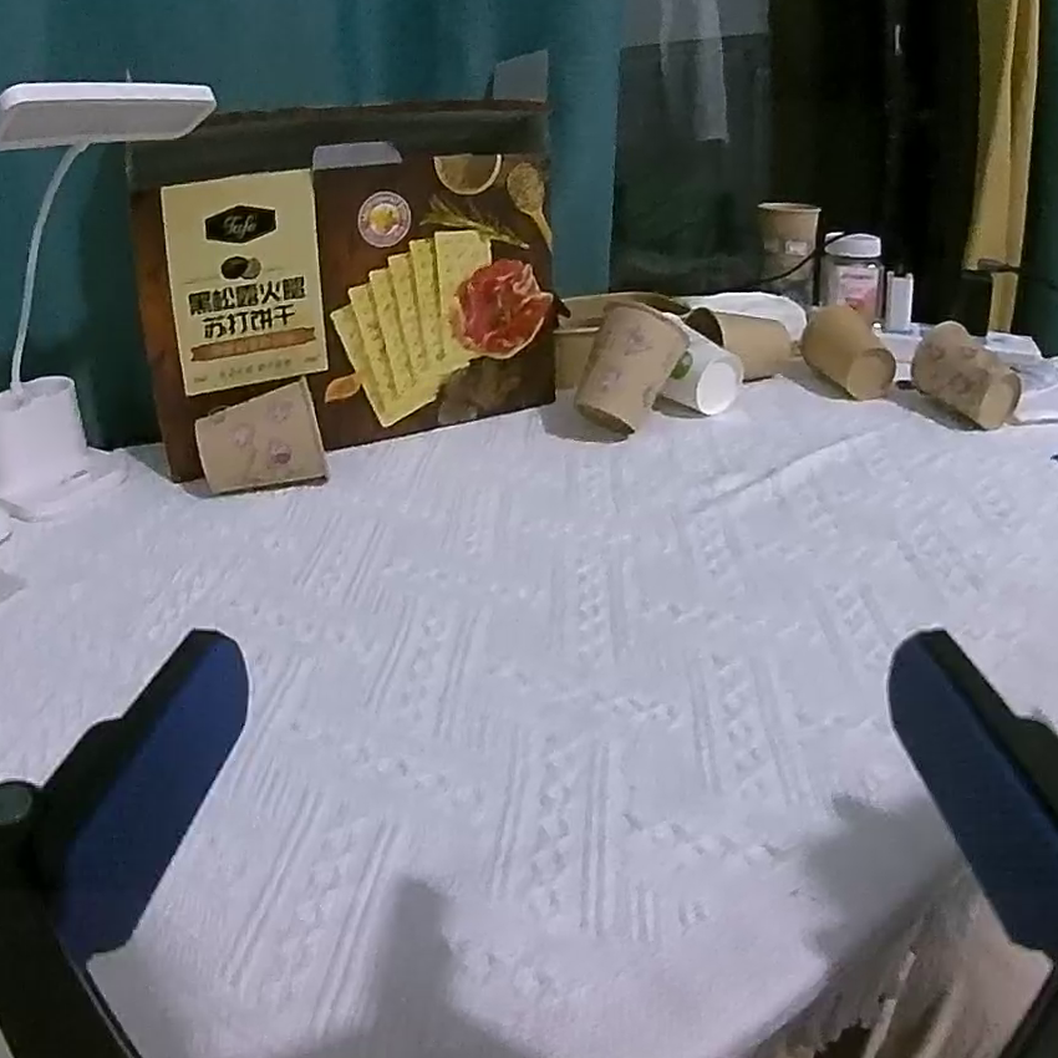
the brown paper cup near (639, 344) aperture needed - 5.9 cm
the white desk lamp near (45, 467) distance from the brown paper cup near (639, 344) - 46.5 cm
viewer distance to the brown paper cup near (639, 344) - 57.7 cm
